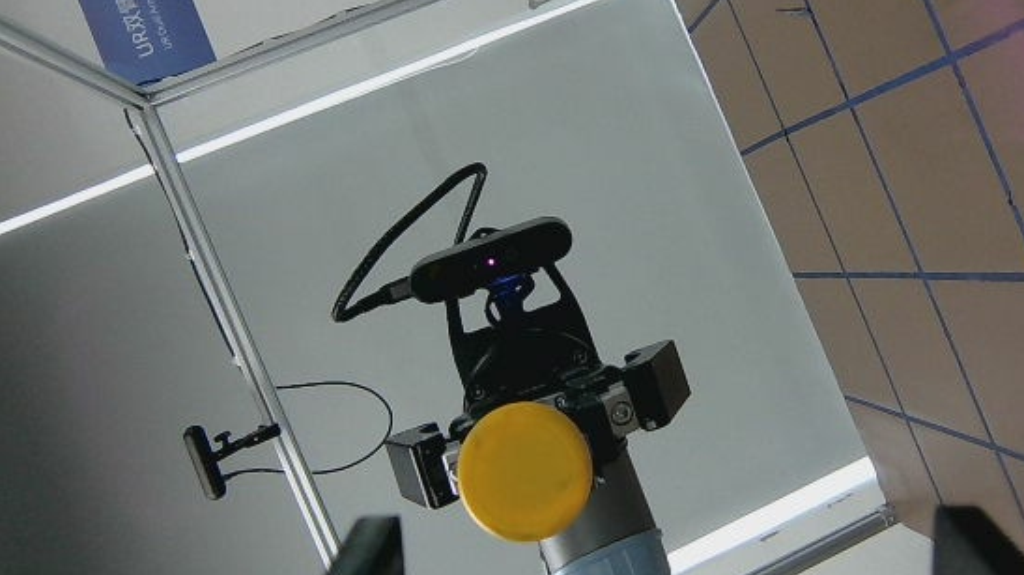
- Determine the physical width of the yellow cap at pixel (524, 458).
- 3.8 centimeters
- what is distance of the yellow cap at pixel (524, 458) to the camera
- 24.8 centimeters
